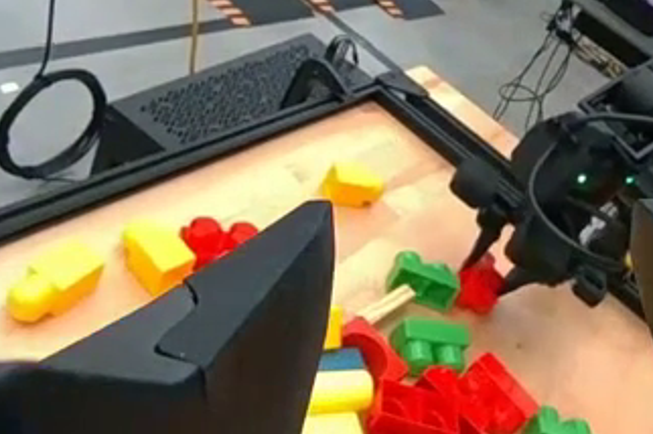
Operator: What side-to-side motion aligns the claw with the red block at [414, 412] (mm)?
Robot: left 13 mm
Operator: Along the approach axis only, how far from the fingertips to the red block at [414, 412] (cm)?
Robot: 28.8 cm
